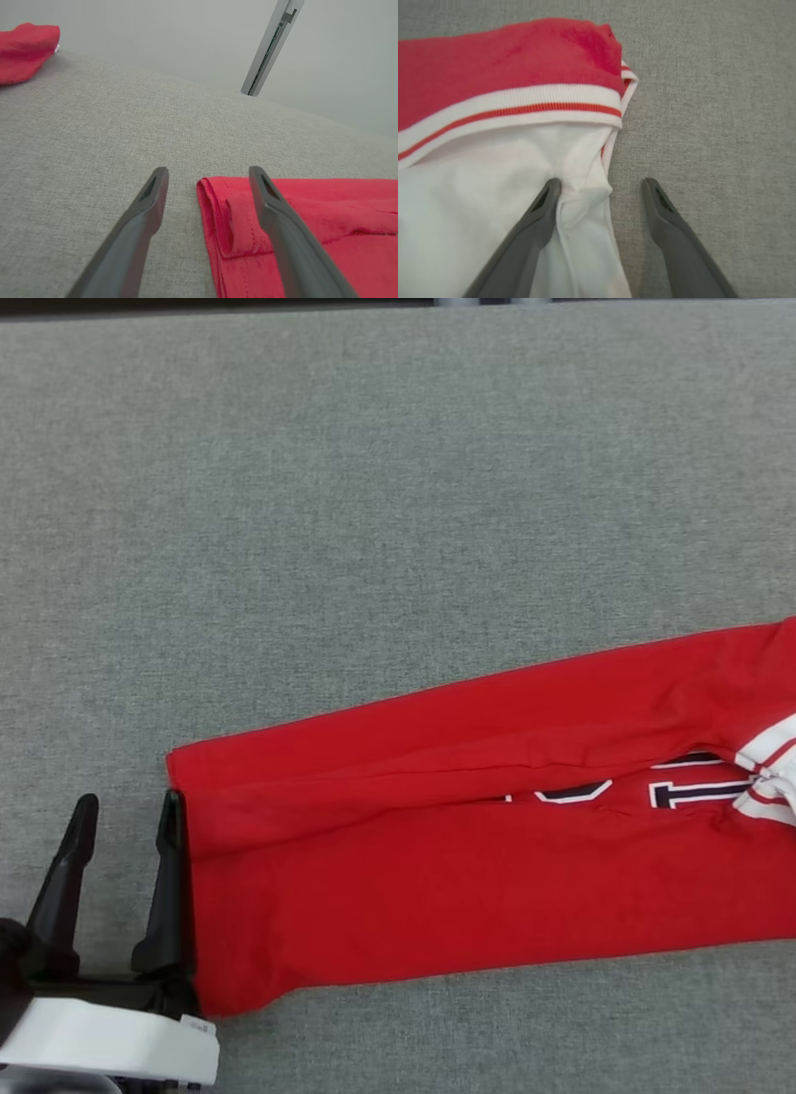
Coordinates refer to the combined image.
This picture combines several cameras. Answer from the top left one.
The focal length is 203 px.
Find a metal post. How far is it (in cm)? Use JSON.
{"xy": [269, 46], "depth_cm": 61.6}
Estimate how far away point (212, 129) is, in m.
0.23
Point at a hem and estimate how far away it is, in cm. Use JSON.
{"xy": [221, 215], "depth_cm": 12.7}
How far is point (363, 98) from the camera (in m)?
0.74
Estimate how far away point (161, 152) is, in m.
0.17
